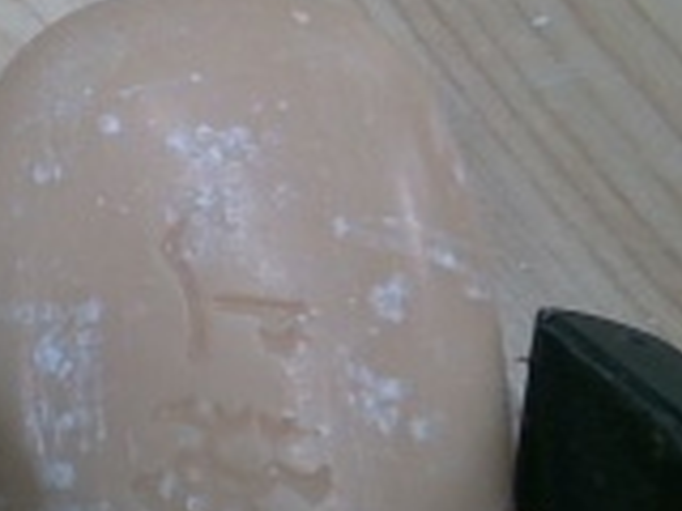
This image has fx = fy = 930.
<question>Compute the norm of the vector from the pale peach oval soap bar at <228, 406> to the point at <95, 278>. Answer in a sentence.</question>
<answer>Taking depth into account, the pale peach oval soap bar at <228, 406> and the point at <95, 278> are 1.5 centimeters apart.</answer>
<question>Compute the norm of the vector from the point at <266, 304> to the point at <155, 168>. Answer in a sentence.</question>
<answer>Taking depth into account, the point at <266, 304> and the point at <155, 168> are 1.5 centimeters apart.</answer>
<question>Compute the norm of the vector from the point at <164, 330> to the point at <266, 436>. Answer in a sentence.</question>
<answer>Taking depth into account, the point at <164, 330> and the point at <266, 436> are 1.2 centimeters apart.</answer>
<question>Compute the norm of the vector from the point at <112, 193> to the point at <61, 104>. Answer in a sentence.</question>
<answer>Taking depth into account, the point at <112, 193> and the point at <61, 104> are 1.0 centimeters apart.</answer>
